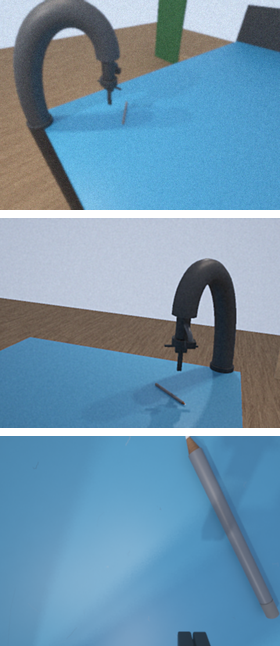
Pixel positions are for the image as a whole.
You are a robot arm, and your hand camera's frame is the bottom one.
1. Along the direction of approach, how far does the pen lie ahead of the tips?
4.7 cm in the pointing direction.
2. The pen is the target. How far do I shift sideways and vertically to align?
Roughly 3.1 cm right and 5.8 cm up.
